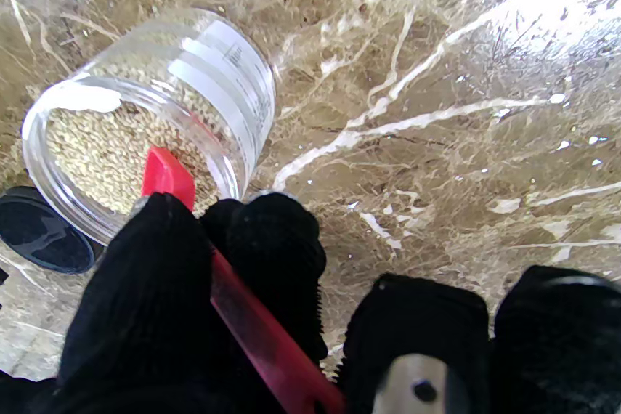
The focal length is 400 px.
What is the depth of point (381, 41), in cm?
18.4
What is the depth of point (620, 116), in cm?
18.8
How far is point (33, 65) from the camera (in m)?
0.23
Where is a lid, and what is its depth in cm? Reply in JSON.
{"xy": [41, 231], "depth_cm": 32.1}
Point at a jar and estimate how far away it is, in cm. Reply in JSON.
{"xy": [154, 121], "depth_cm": 14.5}
